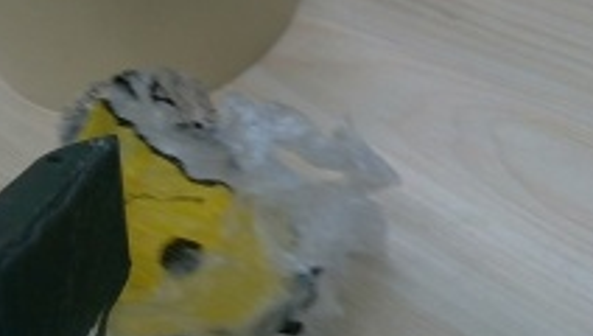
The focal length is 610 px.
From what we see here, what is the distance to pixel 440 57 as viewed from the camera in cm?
22.3

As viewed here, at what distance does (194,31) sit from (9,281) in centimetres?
14.9

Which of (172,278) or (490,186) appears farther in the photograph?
(490,186)

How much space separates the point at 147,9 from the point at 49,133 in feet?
0.220

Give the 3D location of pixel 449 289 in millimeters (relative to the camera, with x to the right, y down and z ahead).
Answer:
(43, 34, 174)

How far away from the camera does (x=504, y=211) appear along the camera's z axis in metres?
0.186

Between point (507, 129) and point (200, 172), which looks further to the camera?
point (507, 129)

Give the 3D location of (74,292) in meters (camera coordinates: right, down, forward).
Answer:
(-0.027, 0.015, 0.076)

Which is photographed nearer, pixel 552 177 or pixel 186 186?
pixel 186 186

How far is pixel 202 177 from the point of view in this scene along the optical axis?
0.419 feet

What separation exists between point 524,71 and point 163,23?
0.418 ft

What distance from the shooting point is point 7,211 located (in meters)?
0.069

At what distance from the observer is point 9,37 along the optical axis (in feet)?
0.632

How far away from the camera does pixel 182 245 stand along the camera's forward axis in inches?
4.58

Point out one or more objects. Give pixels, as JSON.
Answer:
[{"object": "crumpled clear-and-yellow wrapper", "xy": [200, 253]}]

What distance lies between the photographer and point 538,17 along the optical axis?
0.755 feet

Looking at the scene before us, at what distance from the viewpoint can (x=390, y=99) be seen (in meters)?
0.215

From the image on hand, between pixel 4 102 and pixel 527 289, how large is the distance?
0.635 feet
